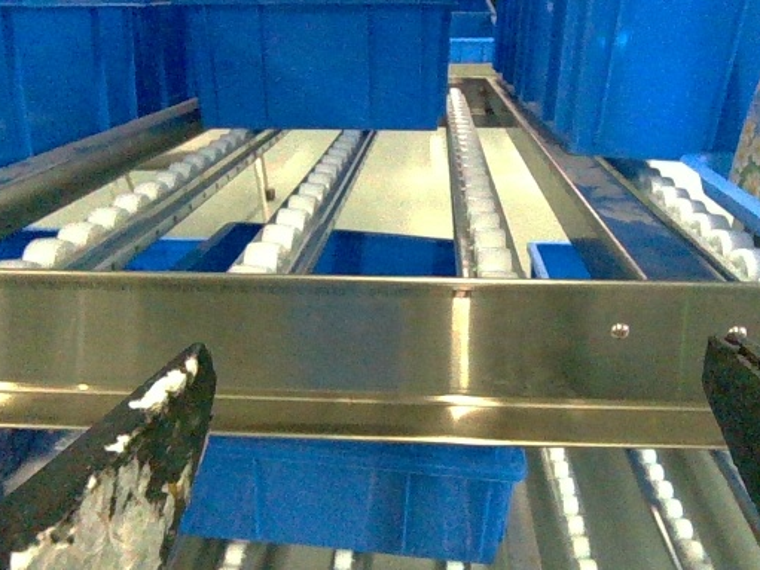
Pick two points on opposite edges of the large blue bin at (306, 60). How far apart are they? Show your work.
True size ≈ 32.9 cm
Edges: (189, 60), (446, 60)
Size in pixels = 446 − 189 = 257 px
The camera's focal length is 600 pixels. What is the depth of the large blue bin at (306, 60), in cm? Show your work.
Depth = focal length × true size / size in pixels = 600 × 32.9 / 257 = 76.8 cm
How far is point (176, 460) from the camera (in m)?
0.085
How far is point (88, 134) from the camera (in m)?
0.622
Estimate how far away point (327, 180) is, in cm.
67.1
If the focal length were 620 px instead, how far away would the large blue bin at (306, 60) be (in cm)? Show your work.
Depth = focal length × true size / size in pixels = 620 × 32.9 / 257 = 79.4 cm
